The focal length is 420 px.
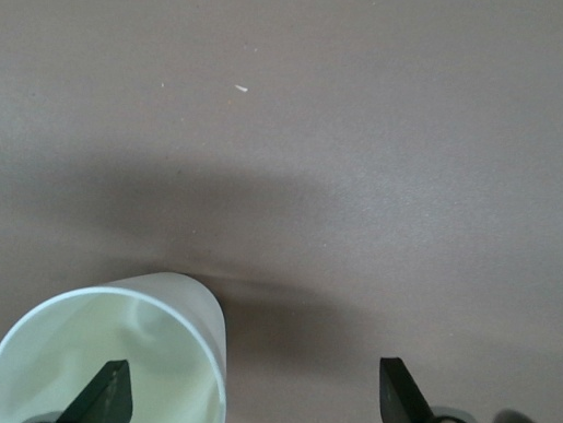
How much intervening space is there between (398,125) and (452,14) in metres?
0.06

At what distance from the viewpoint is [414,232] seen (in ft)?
0.69

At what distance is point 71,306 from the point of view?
16.2cm

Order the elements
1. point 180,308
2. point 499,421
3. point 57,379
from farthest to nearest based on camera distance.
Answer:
point 499,421 > point 57,379 > point 180,308

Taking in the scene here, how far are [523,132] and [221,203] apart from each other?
0.508 feet

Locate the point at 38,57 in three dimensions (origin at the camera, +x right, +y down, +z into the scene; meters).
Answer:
(-0.121, -0.077, 0.209)

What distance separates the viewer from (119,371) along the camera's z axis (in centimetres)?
14.1

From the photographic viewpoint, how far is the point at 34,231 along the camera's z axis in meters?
0.21

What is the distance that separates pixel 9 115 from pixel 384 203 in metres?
0.19

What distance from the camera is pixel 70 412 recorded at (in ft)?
0.38

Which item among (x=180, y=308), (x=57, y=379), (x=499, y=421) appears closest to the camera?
(x=180, y=308)

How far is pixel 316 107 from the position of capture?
209 mm

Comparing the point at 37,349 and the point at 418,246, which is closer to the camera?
the point at 37,349

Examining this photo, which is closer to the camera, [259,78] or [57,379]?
[57,379]

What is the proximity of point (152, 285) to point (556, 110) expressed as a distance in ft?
0.68

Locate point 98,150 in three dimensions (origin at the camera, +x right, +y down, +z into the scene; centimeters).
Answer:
(-9.1, -3.1, 21.1)

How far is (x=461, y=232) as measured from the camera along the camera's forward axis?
21.2cm

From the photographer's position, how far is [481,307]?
213 mm

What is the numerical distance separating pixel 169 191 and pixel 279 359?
0.10m

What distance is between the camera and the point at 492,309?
213 millimetres

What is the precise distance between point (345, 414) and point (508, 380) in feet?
0.28

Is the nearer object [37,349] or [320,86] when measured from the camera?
[37,349]

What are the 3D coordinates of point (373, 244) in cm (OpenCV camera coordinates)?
(4.6, 1.6, 21.2)
